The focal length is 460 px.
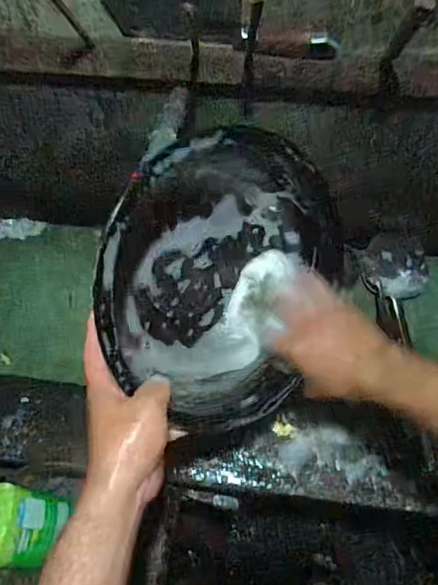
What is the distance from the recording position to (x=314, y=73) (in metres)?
0.603

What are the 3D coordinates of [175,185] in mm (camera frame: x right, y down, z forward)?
(-45, -112, 482)

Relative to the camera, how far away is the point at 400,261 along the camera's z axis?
0.983 metres

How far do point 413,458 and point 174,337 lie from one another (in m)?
0.405

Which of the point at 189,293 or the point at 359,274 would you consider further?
the point at 359,274

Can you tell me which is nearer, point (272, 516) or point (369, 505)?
point (369, 505)

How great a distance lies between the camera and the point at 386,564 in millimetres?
659

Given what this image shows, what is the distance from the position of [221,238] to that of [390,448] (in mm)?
401

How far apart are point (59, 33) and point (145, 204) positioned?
0.332m

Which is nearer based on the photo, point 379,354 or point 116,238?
point 116,238

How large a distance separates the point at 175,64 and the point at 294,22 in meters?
0.164

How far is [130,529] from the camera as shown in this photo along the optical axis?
0.337 metres

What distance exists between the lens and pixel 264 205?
0.533 meters

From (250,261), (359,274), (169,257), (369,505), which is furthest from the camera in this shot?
(359,274)

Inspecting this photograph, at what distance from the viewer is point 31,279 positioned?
1.068 meters

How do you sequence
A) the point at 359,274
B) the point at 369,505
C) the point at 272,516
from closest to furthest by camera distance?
the point at 369,505, the point at 272,516, the point at 359,274

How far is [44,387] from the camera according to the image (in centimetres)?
72.4

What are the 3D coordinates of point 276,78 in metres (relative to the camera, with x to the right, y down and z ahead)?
(0.077, -0.284, 0.613)

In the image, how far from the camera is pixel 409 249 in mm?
976

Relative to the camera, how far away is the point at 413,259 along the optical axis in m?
0.978

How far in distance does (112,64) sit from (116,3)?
7.7 centimetres

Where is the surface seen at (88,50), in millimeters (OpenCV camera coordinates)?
(-178, -330, 629)

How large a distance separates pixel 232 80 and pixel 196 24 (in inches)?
3.16
